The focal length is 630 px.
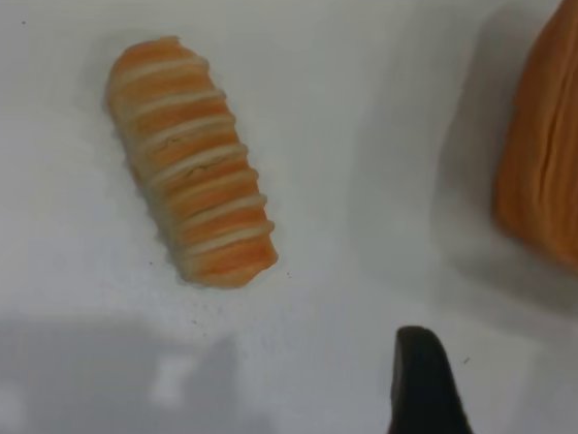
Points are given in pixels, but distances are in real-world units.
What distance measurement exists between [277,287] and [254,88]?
113mm

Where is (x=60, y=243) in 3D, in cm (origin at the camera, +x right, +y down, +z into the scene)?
(-11.3, 1.3, 31.6)

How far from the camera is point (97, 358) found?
0.307 m

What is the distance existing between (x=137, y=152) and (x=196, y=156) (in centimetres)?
2.9

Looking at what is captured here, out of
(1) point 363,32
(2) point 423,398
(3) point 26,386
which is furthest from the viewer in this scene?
(1) point 363,32

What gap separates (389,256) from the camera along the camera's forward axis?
360mm

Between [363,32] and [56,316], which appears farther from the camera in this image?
[363,32]

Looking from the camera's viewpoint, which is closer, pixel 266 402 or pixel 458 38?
pixel 266 402

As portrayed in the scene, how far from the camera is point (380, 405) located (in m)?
0.094

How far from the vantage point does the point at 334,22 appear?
0.382m

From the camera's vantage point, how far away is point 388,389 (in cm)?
9.8

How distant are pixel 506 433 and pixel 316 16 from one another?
264mm

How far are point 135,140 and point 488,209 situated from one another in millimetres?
216

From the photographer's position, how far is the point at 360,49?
1.257ft

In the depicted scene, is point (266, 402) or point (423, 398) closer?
point (423, 398)

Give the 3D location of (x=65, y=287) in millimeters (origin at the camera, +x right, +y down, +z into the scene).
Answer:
(-109, 35, 311)

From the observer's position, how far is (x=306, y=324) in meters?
0.338

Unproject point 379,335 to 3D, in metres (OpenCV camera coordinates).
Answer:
(0.050, 0.065, 0.348)

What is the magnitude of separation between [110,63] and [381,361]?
0.216 metres

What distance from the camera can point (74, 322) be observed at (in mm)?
309

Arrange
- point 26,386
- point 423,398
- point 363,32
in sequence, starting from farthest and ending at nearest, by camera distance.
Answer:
point 363,32 → point 26,386 → point 423,398

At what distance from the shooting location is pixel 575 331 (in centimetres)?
38.2

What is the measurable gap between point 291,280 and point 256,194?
0.213ft
